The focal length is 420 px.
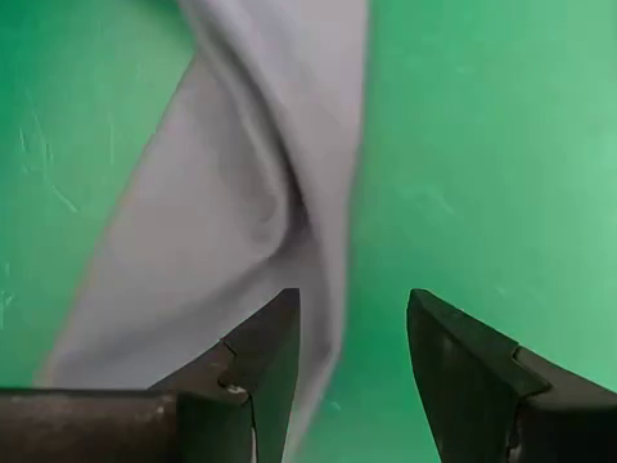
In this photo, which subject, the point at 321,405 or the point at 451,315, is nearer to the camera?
the point at 451,315

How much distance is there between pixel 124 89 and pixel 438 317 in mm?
137

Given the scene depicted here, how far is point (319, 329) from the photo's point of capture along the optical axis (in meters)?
0.14

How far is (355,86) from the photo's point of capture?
151 millimetres

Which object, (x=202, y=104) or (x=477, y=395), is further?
(x=202, y=104)

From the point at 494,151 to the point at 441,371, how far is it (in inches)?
3.81

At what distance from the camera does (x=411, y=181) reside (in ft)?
0.49

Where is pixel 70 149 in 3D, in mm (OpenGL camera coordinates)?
(-88, 30, -151)

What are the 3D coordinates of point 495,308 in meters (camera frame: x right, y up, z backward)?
(0.064, -0.026, -0.142)

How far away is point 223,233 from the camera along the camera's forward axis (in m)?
0.14

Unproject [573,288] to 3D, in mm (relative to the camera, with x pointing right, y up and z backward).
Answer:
(91, -20, -143)

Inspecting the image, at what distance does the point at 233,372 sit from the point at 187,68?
12.7 cm

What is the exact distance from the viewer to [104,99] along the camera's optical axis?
6.04 inches

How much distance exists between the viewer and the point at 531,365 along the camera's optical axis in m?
0.07

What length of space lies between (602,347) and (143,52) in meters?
0.19

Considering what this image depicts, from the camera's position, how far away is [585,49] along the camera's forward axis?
154mm

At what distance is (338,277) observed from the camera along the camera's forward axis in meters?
0.14

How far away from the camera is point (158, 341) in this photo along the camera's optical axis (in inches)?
5.58

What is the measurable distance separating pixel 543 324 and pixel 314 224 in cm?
8.5

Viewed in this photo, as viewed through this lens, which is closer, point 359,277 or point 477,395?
point 477,395

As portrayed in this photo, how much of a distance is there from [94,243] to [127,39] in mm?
78
